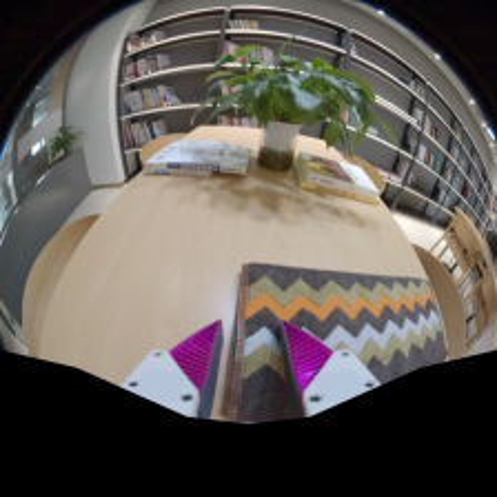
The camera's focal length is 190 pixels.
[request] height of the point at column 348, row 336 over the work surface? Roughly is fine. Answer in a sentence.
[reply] Relative to the work surface, the height of the point at column 348, row 336 is 0.02 m.
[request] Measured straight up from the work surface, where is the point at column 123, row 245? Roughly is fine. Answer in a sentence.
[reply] Measured up from the work surface, the point at column 123, row 245 is at 0.00 m.
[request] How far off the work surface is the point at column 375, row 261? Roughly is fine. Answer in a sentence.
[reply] The point at column 375, row 261 is 0.00 m above the work surface.
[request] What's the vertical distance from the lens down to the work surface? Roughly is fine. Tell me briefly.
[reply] The lens's height over the work surface is 0.20 m.
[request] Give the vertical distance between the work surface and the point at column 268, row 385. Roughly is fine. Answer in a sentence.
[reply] Measured up from the work surface, the point at column 268, row 385 is at 0.02 m.
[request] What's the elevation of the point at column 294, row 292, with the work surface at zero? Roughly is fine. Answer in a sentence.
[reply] The point at column 294, row 292 is 0.02 m above the work surface.
